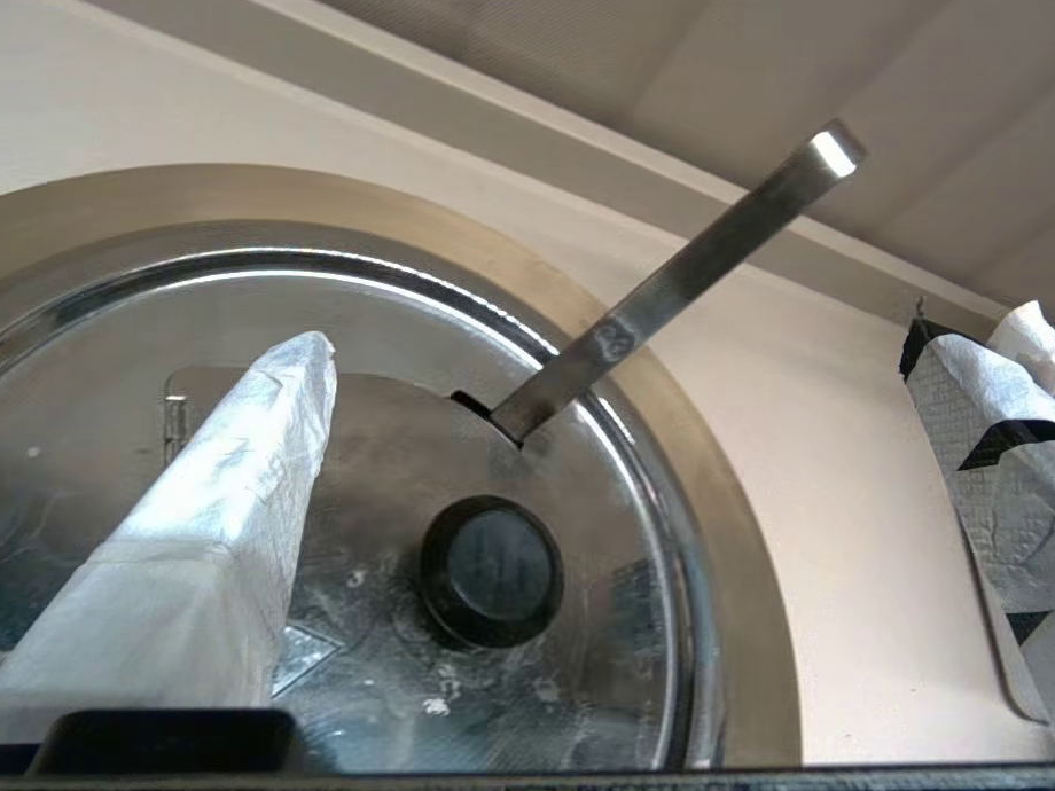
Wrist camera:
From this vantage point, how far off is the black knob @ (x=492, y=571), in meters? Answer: 0.207
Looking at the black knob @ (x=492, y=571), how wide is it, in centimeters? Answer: 4.3
